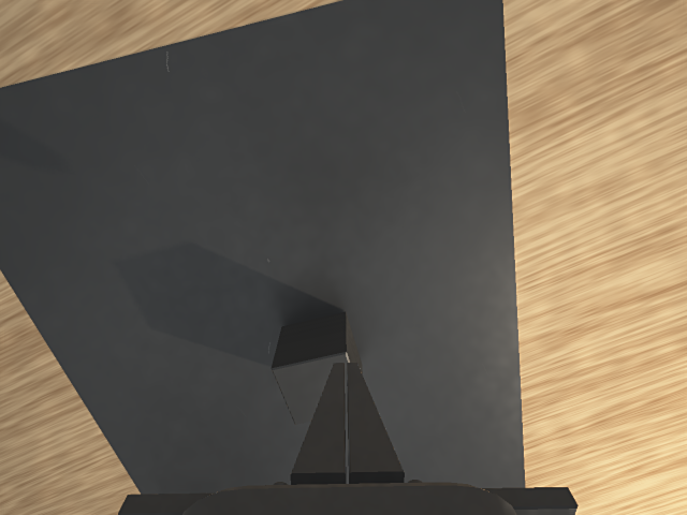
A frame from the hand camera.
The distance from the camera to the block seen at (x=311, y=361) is 19.3 cm.
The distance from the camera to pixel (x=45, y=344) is 23.6 cm.
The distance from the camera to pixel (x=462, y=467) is 27.9 cm.
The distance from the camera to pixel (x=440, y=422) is 26.1 cm.
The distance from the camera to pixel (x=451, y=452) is 27.3 cm.
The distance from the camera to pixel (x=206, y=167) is 19.4 cm.
